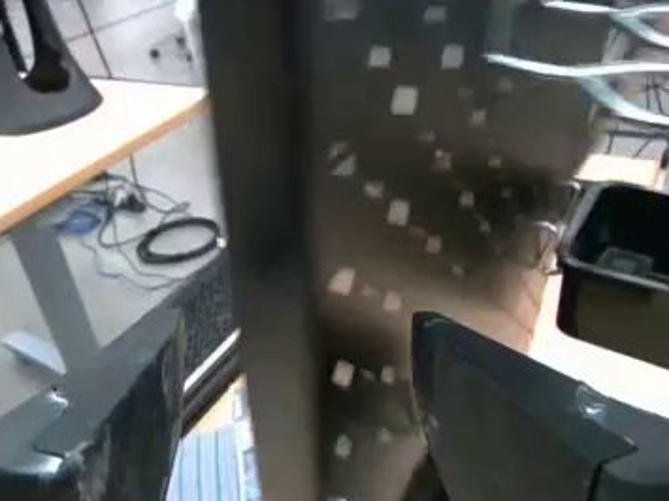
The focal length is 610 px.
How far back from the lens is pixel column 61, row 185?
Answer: ~38.9 inches.
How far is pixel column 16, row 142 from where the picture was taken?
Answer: ~46.3 inches.
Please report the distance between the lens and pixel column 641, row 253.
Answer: ~17.5 inches.
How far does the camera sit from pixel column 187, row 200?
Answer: ~112.4 inches.
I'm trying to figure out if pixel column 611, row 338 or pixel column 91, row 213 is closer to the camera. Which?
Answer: Pixel column 611, row 338.
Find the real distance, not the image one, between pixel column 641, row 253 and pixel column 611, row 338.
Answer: ~3.6 inches.
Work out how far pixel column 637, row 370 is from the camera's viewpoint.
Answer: ~22.4 inches.
